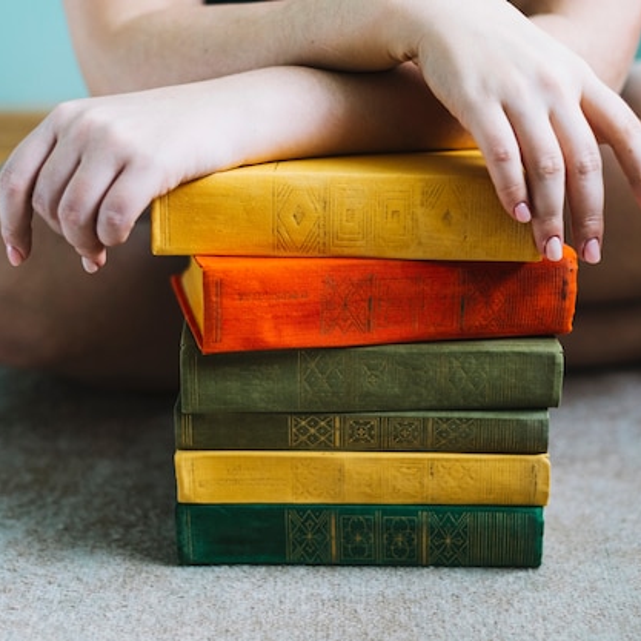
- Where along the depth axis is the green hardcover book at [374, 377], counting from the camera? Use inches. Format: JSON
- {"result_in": 36.3}
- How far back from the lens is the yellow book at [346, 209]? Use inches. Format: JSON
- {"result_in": 35.2}
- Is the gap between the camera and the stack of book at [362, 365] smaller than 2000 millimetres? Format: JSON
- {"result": true}
